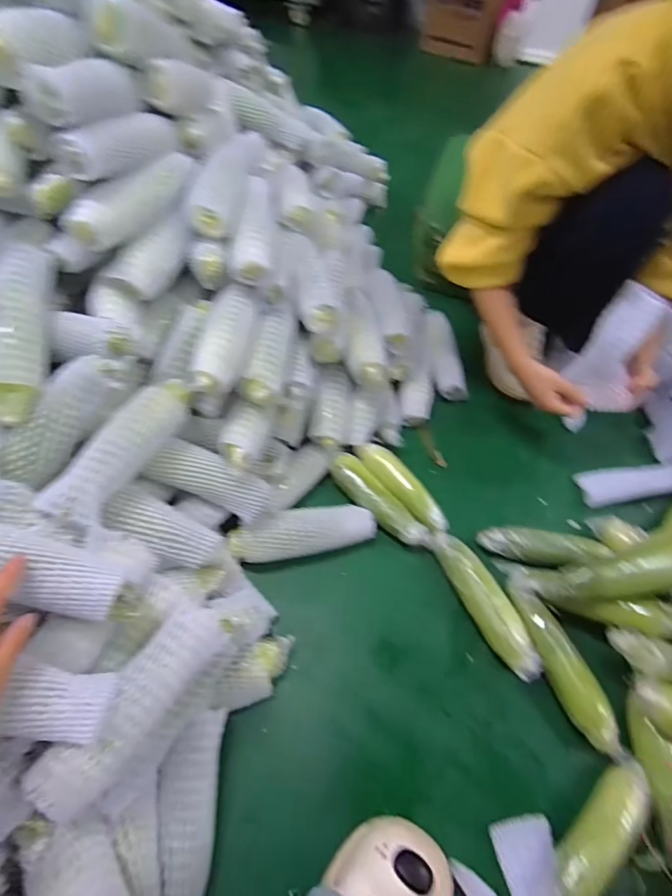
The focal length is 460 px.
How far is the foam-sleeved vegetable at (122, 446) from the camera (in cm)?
60.1
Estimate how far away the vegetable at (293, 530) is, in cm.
74.2
